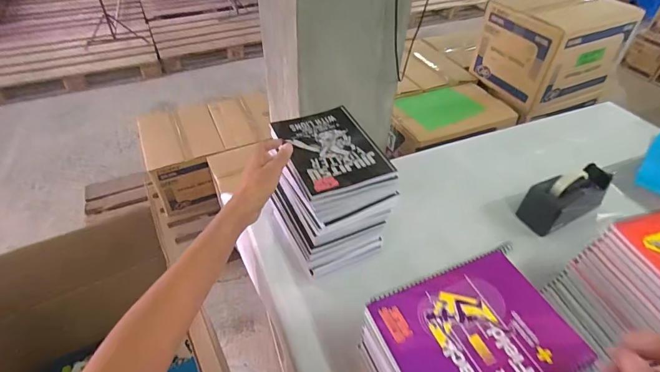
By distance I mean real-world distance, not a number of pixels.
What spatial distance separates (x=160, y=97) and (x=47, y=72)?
587 millimetres

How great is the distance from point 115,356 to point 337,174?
36.1cm

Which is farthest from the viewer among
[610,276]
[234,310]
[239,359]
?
[234,310]

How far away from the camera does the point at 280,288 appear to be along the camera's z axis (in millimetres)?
678

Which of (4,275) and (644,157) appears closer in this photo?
(4,275)

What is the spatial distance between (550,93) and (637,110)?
1.531 meters

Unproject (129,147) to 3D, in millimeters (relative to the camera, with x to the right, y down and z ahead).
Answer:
(-1097, -210, 2011)

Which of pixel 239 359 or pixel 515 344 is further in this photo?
pixel 239 359

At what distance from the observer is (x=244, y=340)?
134.7cm

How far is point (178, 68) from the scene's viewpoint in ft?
7.695

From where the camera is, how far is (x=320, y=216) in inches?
21.85

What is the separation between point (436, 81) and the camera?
134.1 cm

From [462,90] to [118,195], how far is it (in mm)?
1547

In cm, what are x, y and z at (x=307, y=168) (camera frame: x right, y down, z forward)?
(-3.4, -2.7, 56.7)

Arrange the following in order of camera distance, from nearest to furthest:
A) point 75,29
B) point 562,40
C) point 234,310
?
point 562,40 → point 234,310 → point 75,29

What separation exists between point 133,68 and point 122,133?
1.579 feet

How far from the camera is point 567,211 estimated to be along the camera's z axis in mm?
732

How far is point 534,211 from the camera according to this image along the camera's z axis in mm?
758

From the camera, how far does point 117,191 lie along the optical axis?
5.556 ft

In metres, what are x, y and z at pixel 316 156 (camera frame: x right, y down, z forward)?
(-0.021, -0.046, 0.587)

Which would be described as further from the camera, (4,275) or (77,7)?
(77,7)

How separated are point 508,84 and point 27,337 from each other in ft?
4.833

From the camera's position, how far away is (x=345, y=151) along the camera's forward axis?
60.0 cm
